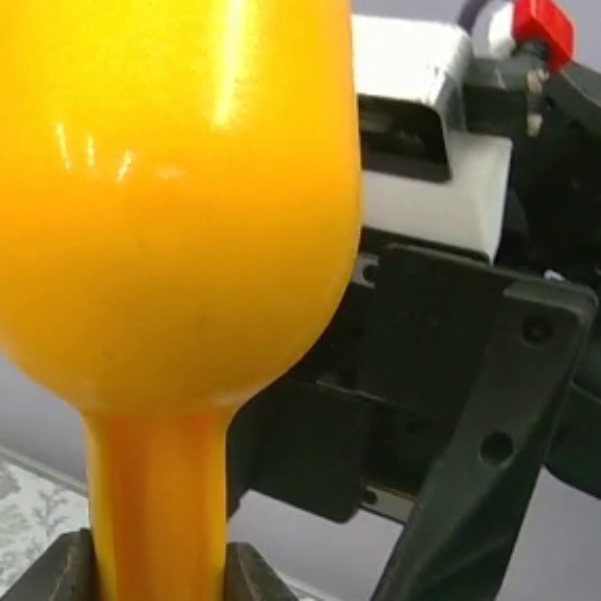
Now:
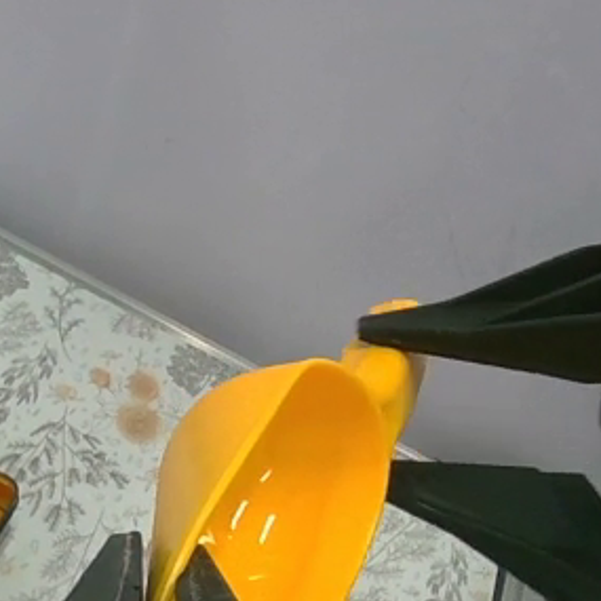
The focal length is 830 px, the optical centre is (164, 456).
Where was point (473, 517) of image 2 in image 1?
moved
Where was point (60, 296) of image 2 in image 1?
[47, 497]
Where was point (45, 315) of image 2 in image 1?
[33, 514]
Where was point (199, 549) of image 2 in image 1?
moved
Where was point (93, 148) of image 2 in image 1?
hidden
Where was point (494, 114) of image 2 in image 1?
hidden
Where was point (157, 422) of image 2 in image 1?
out of view
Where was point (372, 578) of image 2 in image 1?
out of view
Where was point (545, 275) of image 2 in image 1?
moved
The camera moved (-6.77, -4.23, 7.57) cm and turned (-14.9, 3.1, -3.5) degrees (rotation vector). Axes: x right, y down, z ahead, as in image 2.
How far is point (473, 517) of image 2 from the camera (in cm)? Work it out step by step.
Match in image 1: it moved, so can't triangulate
Estimated depth ~ 24.9 cm
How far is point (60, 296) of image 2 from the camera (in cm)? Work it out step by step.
Match in image 1: (47, 497)
Lens distortion: small
Without the rotation = (47, 497) rotated by (14.9, -3.1, 3.5) degrees = (2, 269)
Disparity in x = 2 - 60 = -58 px
Pixels from centre = 2 - 164 = -162 px
Depth = (focal length * move right - pixels from centre * move ahead) / disparity = (830 * (-6.77) - (-162) * 7.57) / (-58) = (-5619.1 - (-1226.34)) / (-58) = -4392.76 / (-58) = 75.7 cm
